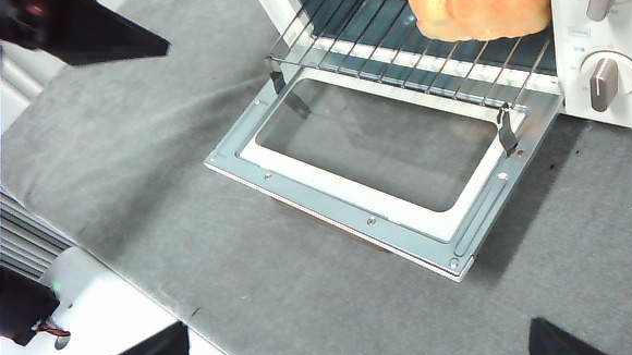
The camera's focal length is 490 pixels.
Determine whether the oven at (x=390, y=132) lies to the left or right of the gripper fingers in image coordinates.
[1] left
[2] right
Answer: [2] right
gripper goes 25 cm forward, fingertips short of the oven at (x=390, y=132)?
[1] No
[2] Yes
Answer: [2] Yes
